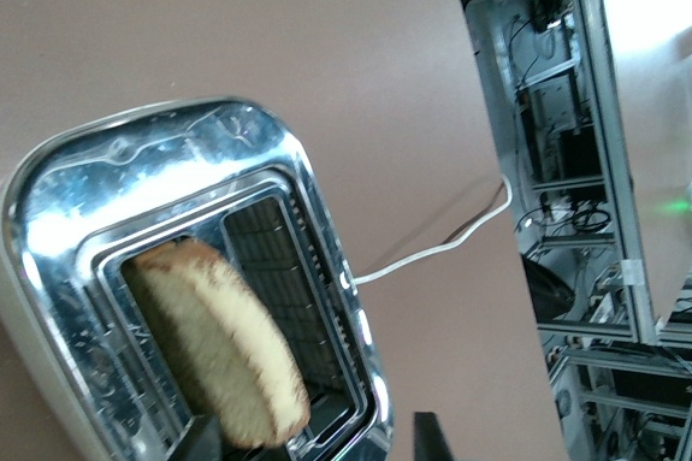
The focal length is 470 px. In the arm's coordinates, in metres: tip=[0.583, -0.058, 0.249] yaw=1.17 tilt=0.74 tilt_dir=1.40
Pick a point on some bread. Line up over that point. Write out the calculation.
Bread: pixel (218, 344)
Where the gripper would land: (252, 406)
Error right in the image ≈ -0.012 m
Error up in the image ≈ 0.026 m
Image right, in the arm's axes = (cos(yaw), sin(yaw)) = (cos(1.17), sin(1.17)) = (0.390, 0.921)
Image up, in the arm's axes = (-sin(yaw), cos(yaw)) = (-0.921, 0.390)
Move = error right × image right + error up × image up = -0.012 × (0.390, 0.921) + 0.026 × (-0.921, 0.390) = (-0.029, -0.001) m
Goal = tip + move = (0.583, -0.058) + (-0.029, -0.001) = (0.554, -0.059) m
Distance to move = √((-0.029)² + (-0.001)²) = 0.029 m
Lined up before the move (within 0.02 m)? 0.029 ≥ 0.02, so no
